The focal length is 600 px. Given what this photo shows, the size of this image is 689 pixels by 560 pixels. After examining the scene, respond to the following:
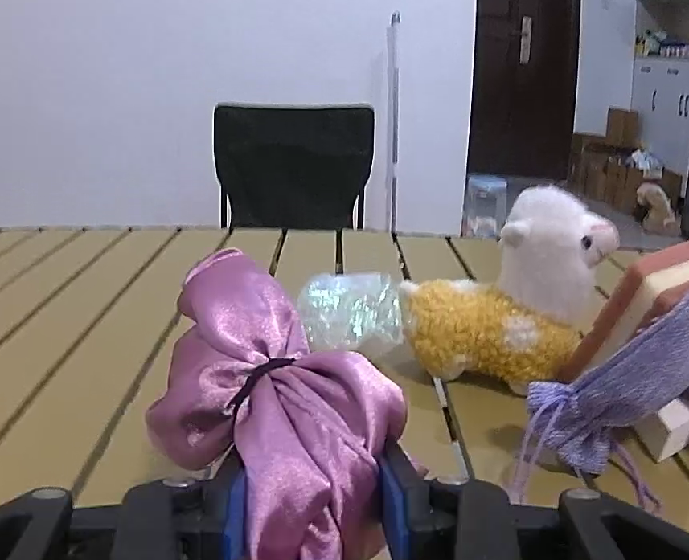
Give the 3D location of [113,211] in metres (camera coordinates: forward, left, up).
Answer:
(1.848, 0.747, 0.228)

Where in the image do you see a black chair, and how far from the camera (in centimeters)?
[293, 166], 133.2 centimeters

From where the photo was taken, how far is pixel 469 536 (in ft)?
0.27

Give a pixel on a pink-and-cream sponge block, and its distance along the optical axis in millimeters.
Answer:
(654, 287), 260 millimeters

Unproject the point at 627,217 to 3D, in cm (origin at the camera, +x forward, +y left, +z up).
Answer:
(323.8, -165.7, 38.0)

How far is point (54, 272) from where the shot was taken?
0.51 metres

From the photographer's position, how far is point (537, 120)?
13.053ft

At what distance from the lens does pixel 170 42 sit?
1.68m

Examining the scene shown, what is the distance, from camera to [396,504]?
111 millimetres

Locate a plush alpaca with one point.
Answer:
(513, 303)

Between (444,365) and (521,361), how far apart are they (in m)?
0.04

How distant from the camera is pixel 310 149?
1324 mm

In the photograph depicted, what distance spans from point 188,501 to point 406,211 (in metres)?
1.79

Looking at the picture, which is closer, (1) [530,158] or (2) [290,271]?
(2) [290,271]

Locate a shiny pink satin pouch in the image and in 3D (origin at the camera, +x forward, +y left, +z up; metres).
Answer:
(277, 407), at (0.139, 0.016, -0.030)

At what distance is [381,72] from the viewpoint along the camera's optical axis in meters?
1.72

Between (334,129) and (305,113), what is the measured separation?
7.6cm

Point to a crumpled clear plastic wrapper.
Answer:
[348, 308]

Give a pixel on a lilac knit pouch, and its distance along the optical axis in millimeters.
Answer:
[633, 371], 237 millimeters

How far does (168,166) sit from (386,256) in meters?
1.39

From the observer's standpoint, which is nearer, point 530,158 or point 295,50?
point 295,50

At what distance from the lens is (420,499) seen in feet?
0.35

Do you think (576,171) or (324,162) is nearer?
(324,162)
